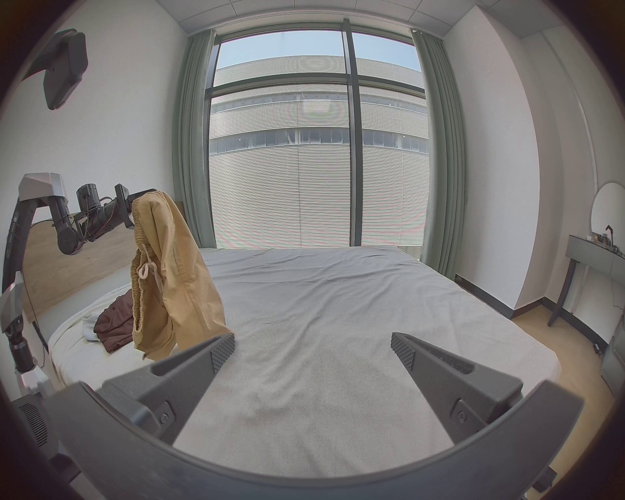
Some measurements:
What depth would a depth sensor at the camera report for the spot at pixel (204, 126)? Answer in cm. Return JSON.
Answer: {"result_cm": 126}
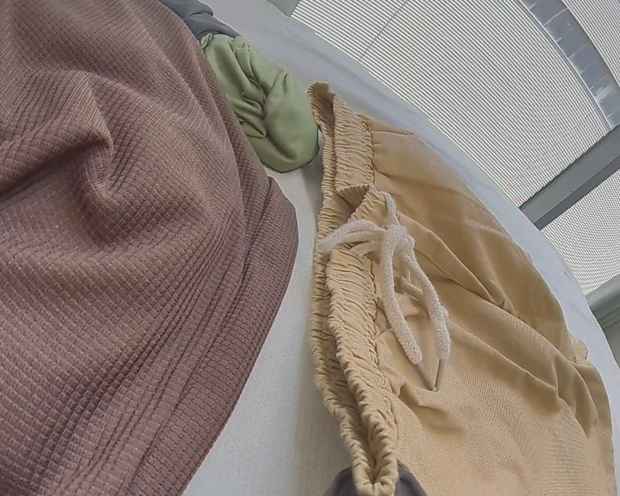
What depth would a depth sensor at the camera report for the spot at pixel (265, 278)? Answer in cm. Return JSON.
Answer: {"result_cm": 13}
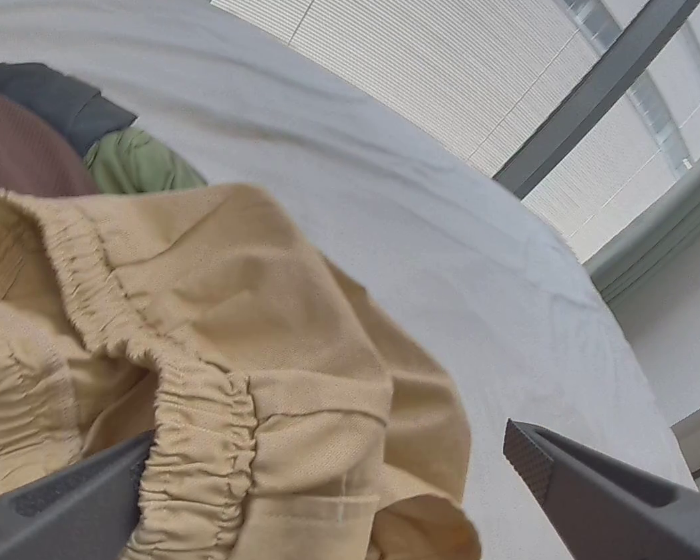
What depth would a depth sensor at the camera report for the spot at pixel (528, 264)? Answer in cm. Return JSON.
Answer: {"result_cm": 77}
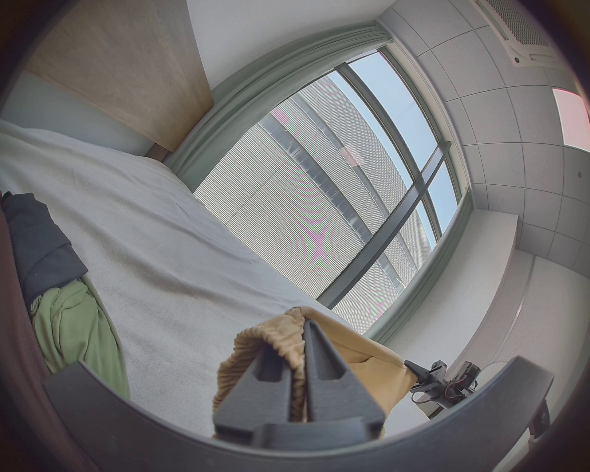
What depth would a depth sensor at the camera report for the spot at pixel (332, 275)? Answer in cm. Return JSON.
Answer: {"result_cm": 139}
